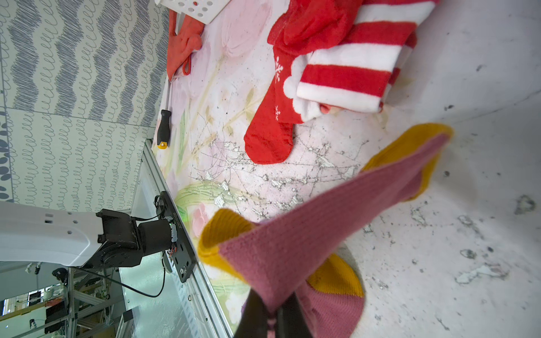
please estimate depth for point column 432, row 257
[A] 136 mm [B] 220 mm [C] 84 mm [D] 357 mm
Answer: [A]
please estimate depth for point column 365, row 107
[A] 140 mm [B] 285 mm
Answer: [A]
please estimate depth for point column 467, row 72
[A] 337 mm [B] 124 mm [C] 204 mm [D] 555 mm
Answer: [B]
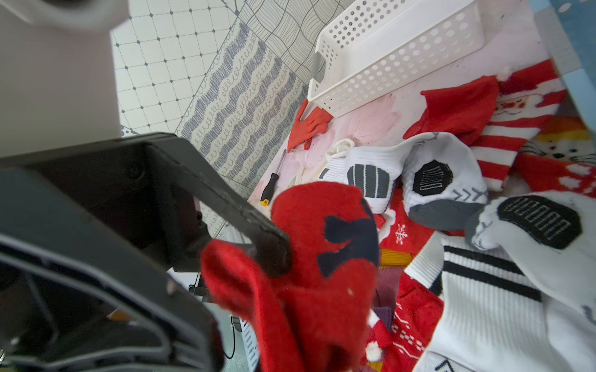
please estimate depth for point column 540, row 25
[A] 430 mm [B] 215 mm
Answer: [B]
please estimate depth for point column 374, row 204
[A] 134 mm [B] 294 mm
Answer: [B]
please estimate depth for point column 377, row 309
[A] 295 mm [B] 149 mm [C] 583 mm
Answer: [A]
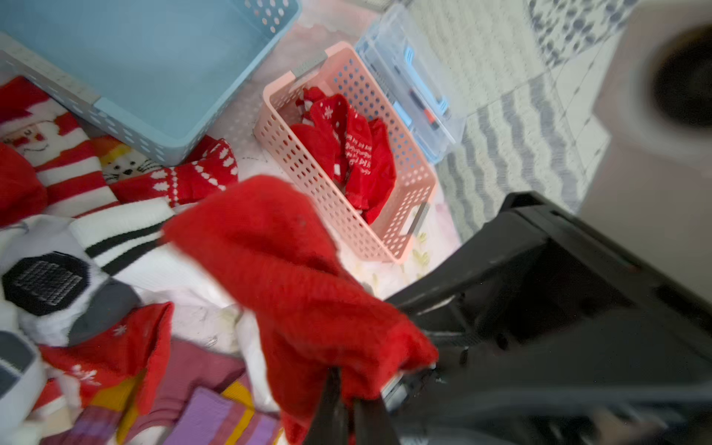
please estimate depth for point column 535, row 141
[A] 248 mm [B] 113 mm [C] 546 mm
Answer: [C]
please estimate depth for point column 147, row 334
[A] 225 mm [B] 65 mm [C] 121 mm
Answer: [A]
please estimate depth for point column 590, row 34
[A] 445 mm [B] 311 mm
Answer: [A]
